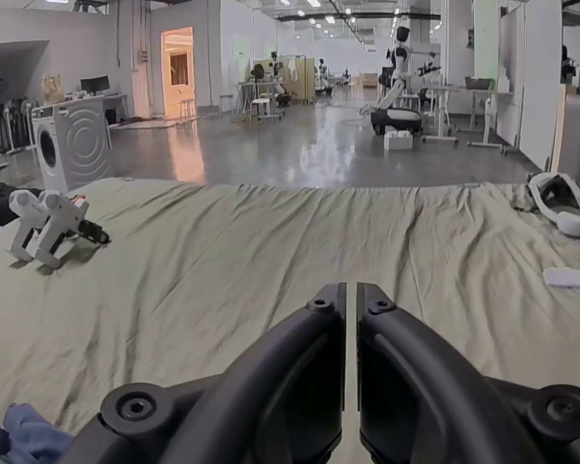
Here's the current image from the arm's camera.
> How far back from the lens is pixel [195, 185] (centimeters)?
About 112.5cm
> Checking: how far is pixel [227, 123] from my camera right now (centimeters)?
About 550.6cm
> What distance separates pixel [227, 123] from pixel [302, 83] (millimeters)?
About 2021mm
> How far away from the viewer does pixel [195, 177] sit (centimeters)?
About 293.7cm
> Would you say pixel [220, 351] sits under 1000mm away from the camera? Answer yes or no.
Yes
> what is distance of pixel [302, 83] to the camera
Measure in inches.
About 241.7in
